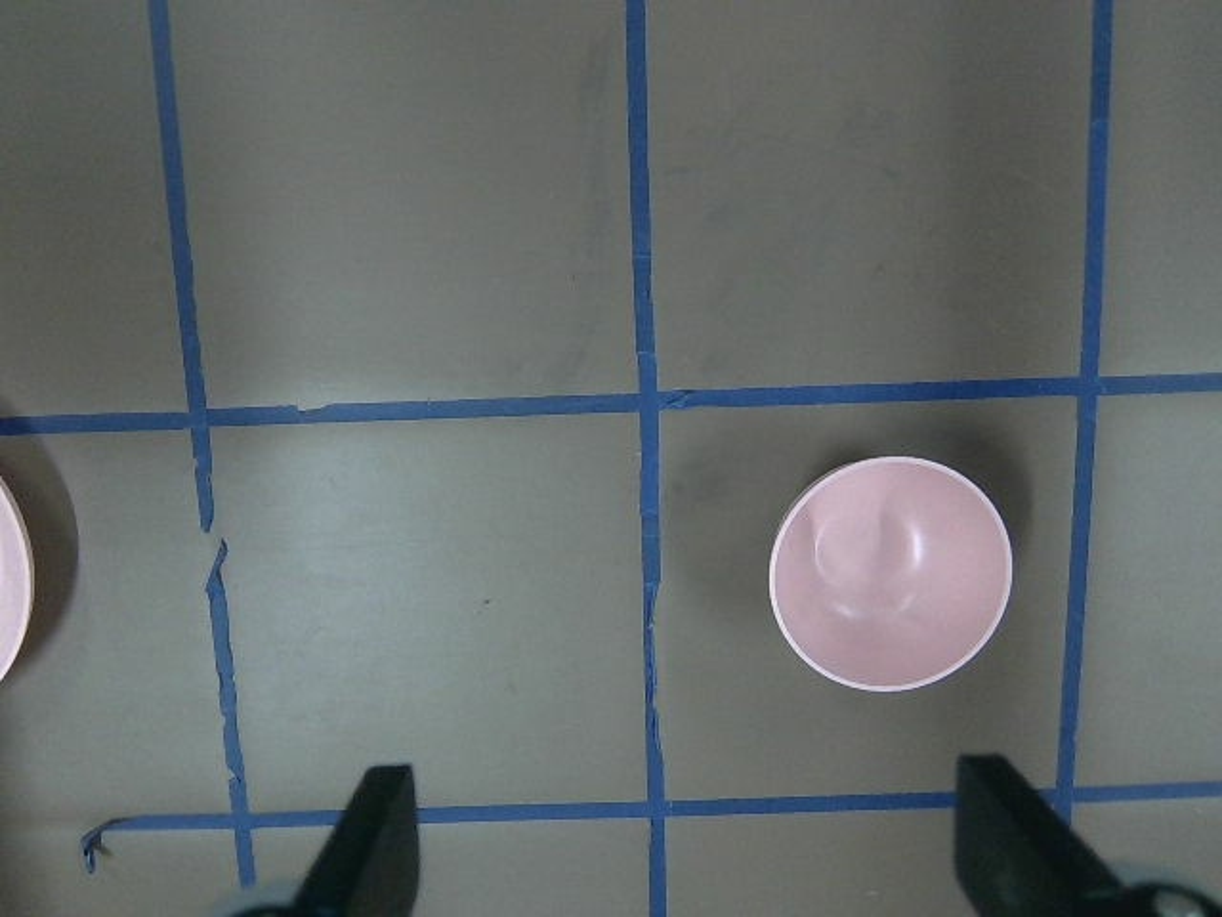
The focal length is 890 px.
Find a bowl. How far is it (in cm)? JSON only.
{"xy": [892, 562], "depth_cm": 48.2}
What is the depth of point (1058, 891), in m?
0.112
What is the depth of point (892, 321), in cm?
46.5
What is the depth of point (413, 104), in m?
0.449
